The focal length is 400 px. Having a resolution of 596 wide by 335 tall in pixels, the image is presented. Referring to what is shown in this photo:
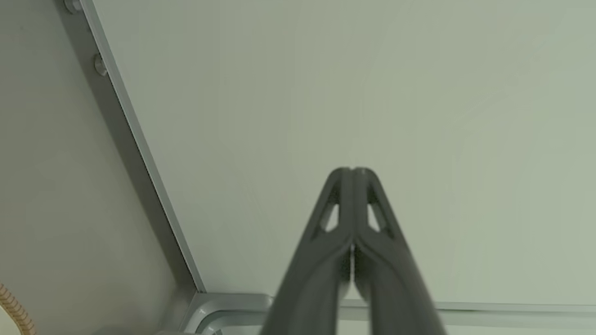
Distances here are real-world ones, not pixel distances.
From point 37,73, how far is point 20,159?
127 mm

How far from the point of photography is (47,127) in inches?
24.46

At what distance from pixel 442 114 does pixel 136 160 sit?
0.593 meters

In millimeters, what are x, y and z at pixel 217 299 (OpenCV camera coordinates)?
(-179, 301, 934)

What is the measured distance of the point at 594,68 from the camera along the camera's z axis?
49.1cm

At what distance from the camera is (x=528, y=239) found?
67.9cm

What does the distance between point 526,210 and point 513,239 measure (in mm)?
73

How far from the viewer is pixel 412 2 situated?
0.506 meters

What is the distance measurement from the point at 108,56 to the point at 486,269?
763 mm

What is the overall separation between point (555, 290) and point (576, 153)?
1.082 ft

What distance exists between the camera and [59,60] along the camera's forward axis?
2.103 feet

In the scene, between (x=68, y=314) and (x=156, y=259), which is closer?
(x=68, y=314)

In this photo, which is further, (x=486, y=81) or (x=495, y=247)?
(x=495, y=247)

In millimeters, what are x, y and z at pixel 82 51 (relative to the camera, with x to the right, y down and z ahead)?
(-355, -194, 688)

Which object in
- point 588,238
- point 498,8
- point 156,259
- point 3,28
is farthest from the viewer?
point 156,259

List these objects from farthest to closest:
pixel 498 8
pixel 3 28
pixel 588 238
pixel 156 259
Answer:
pixel 156 259
pixel 588 238
pixel 3 28
pixel 498 8

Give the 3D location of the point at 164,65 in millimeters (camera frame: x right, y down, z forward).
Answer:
(-203, -158, 632)

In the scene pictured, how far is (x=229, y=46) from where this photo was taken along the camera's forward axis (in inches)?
23.42

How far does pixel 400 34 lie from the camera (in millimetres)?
533

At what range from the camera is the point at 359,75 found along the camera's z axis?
58.0 cm

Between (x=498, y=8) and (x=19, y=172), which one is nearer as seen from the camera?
(x=498, y=8)

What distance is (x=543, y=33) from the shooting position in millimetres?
484

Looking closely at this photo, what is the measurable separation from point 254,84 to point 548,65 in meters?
0.423
